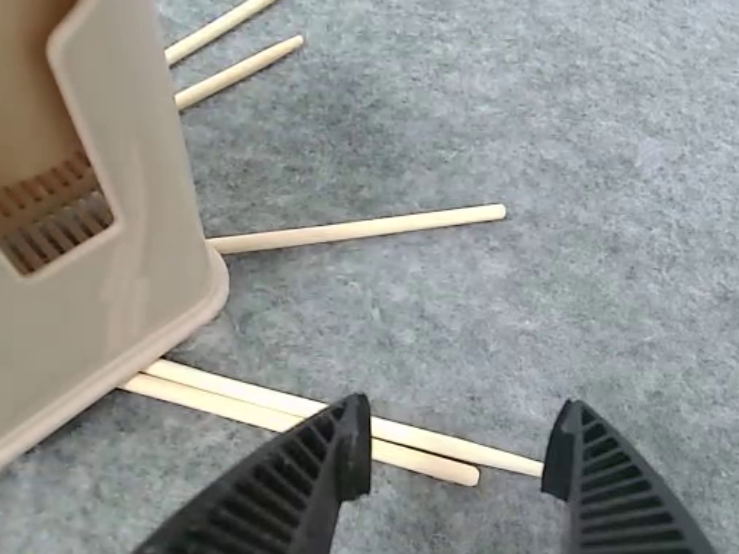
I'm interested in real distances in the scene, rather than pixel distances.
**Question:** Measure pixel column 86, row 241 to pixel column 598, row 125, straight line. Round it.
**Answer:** 0.20 m.

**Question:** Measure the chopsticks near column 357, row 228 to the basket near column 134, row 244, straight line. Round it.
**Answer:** 0.08 m.

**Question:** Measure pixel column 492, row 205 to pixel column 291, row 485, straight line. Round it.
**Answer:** 0.15 m.

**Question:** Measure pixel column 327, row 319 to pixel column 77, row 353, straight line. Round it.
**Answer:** 0.07 m.

